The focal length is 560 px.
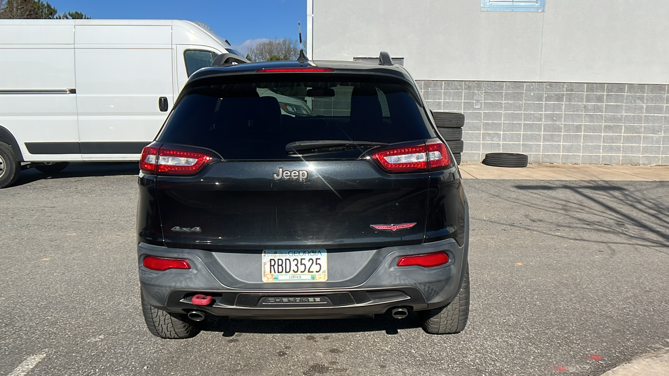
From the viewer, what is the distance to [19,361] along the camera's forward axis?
3.21 meters

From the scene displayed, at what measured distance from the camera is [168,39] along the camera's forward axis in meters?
9.12

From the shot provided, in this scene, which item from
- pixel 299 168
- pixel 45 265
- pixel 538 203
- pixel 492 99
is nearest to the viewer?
pixel 299 168

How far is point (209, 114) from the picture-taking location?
299 centimetres

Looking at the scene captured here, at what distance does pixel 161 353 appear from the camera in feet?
10.9

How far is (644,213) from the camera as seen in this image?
302 inches

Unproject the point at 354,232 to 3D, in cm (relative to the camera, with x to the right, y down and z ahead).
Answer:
(10, 22, 276)

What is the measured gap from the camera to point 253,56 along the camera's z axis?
47.1m

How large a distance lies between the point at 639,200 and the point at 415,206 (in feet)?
23.4

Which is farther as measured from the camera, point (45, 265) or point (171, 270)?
point (45, 265)

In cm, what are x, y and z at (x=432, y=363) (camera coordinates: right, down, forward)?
(56, 101, 321)

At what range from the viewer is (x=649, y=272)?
5.06 metres

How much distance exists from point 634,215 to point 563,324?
4.47m

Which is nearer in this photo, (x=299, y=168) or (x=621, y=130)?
(x=299, y=168)

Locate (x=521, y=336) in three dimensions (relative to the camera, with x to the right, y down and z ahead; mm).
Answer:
(1202, 956, 3591)

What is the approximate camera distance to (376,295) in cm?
280

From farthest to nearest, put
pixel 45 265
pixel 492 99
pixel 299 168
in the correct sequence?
pixel 492 99, pixel 45 265, pixel 299 168

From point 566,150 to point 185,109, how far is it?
11168mm

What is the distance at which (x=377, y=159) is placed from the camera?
9.16 feet

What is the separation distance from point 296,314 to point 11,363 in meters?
1.73

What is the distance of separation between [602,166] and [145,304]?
1150cm

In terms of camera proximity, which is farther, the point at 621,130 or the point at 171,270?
the point at 621,130

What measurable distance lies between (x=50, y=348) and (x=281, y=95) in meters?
2.08
